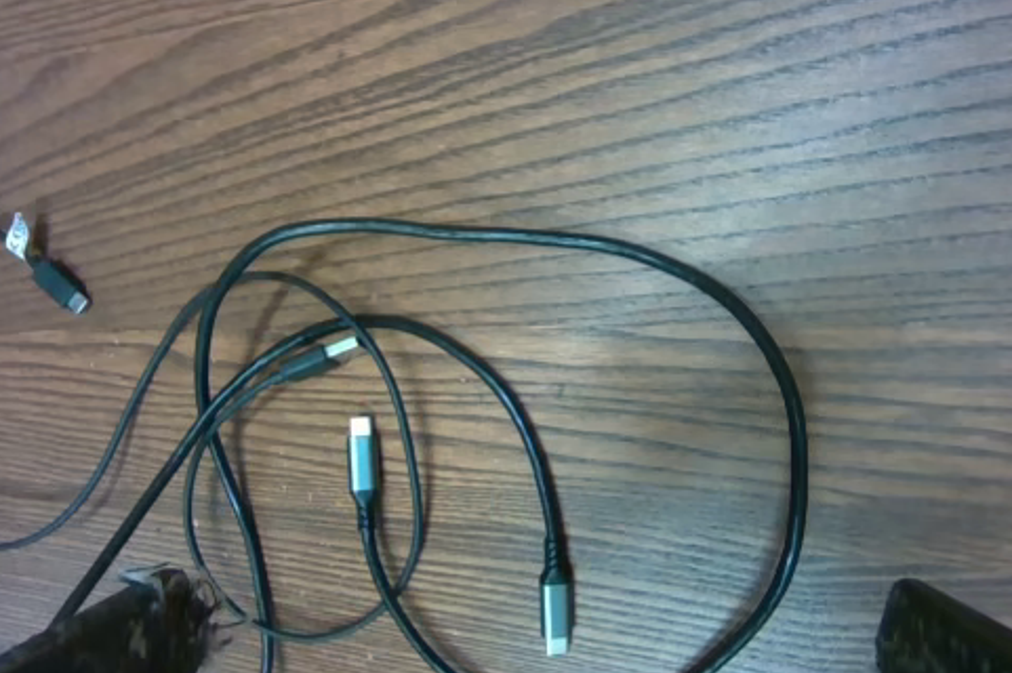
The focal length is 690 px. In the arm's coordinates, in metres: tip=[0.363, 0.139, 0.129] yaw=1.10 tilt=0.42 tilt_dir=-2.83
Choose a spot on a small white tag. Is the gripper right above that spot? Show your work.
Small white tag: at (17, 236)
Spot straight below the gripper: (678, 415)
Error right in the picture ≈ -0.288 m
Error up in the picture ≈ 0.060 m
Picture right, in the arm's axes = (cos(yaw), sin(yaw)) = (cos(1.10), sin(1.10)) = (0.454, 0.891)
Picture up, in the arm's axes = (-sin(yaw), cos(yaw)) = (-0.891, 0.454)
Move = error right × picture right + error up × picture up = -0.288 × (0.454, 0.891) + 0.060 × (-0.891, 0.454) = (-0.184, -0.229) m
Target = tip + move = (0.363, 0.139) + (-0.184, -0.229) = (0.179, -0.090) m
Distance to move = √((-0.184)² + (-0.229)²) = 0.294 m
Lined up (within 0.02 m)? 0.294 ≥ 0.02, so no
